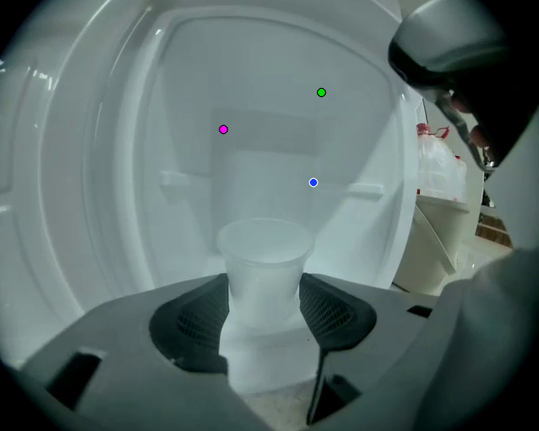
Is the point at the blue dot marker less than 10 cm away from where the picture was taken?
no
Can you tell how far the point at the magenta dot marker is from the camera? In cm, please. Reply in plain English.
19.1 cm.
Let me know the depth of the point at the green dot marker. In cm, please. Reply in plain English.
Estimated at 20.4 cm.
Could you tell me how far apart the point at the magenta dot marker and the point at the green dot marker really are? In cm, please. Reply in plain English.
Roughly 21.9 cm.
